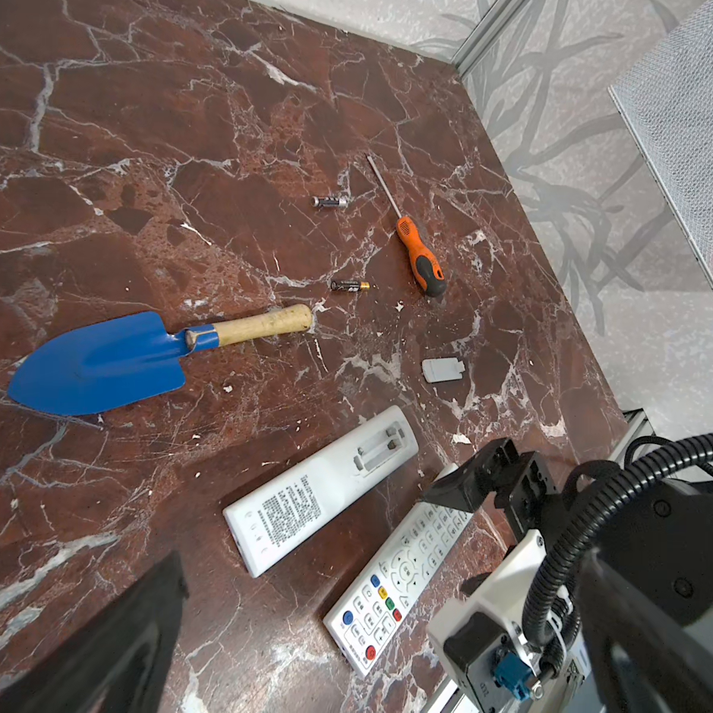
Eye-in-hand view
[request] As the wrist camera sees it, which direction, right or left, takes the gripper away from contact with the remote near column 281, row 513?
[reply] Right.
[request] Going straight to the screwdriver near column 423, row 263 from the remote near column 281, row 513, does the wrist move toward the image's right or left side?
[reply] Right.
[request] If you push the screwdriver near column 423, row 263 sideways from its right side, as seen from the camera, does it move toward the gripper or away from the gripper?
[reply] Toward the gripper.
